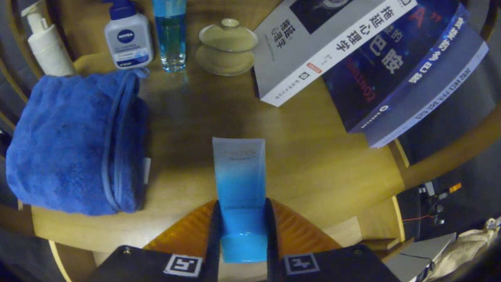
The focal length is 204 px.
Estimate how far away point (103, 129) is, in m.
0.154
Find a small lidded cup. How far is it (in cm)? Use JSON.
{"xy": [227, 47], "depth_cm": 24.2}
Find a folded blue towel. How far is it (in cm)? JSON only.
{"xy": [75, 144], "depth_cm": 13.8}
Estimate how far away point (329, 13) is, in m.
0.184
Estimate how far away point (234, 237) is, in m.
0.123
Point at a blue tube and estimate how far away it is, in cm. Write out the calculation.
Location: (239, 187)
Endpoints: (218, 201), (266, 199)
Size in pixels = sqrt((266 - 218)^2 + (201 - 199)^2) = 48 px
Real size: about 3.5 cm
Distance = focal length * real size / size in pixels = 204 * 3.5 / 48 = 14.9 cm
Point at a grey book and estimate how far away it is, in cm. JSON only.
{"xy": [334, 31], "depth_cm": 17.4}
